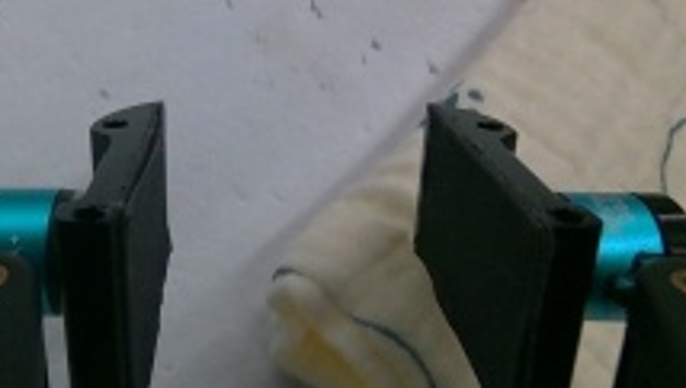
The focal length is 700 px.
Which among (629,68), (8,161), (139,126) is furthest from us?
(629,68)

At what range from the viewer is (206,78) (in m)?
0.146

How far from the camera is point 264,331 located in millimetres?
125

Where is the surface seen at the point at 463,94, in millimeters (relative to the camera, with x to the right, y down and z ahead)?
(22, -19, 135)

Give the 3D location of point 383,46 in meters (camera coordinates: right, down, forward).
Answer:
(0.009, -0.035, 0.165)

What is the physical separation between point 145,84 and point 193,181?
24 millimetres

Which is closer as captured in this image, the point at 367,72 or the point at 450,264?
the point at 450,264

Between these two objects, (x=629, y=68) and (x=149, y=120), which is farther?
(x=629, y=68)

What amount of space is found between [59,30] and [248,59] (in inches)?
1.64

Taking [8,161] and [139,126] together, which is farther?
[8,161]

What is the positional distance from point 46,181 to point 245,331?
0.152 feet

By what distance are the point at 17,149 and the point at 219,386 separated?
58mm

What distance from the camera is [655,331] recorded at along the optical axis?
7.0 cm

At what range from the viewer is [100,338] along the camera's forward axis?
0.240 ft

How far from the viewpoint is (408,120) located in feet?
0.514

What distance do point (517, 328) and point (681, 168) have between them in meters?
0.090

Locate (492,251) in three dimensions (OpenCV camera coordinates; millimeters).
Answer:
(16, 6, 82)

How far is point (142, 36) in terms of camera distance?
0.146 m

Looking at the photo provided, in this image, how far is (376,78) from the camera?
0.523ft

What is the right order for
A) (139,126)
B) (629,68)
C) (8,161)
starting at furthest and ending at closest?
(629,68) > (8,161) > (139,126)

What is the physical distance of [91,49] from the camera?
14.1 cm

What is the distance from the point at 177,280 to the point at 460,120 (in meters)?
0.059

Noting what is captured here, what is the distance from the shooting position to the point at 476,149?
8.7cm
